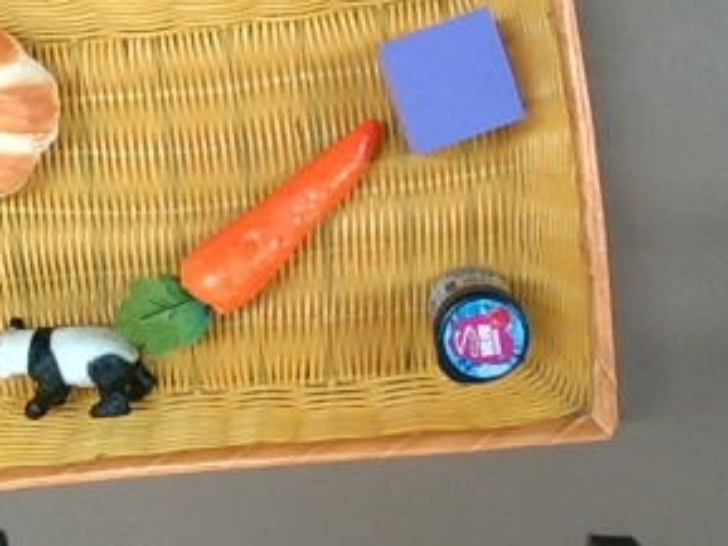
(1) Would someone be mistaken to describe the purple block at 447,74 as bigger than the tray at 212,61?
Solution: Yes.
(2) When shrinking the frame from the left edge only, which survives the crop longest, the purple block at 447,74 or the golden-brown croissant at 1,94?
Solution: The purple block.
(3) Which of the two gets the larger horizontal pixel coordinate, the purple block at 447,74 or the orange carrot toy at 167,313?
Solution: The purple block.
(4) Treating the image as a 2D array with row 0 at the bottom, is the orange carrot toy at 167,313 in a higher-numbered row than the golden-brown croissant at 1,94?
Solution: No.
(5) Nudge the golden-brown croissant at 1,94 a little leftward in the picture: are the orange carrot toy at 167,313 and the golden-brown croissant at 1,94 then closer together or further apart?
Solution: Further apart.
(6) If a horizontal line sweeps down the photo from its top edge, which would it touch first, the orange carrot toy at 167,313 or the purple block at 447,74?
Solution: The purple block.
